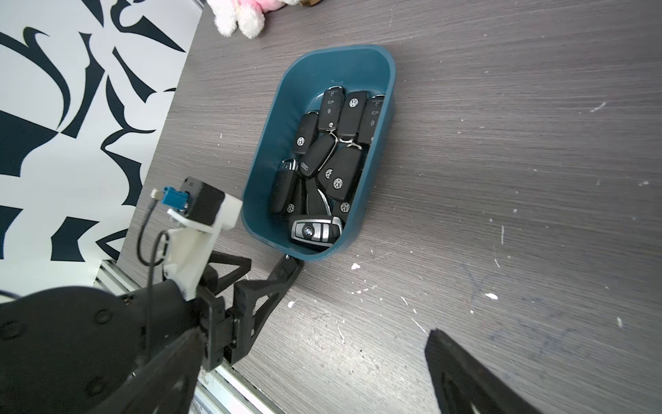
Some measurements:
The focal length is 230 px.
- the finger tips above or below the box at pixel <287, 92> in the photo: below
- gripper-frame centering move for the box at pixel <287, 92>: left 5 cm, then up 8 cm
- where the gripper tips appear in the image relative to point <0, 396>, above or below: above
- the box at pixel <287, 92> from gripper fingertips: 32 cm
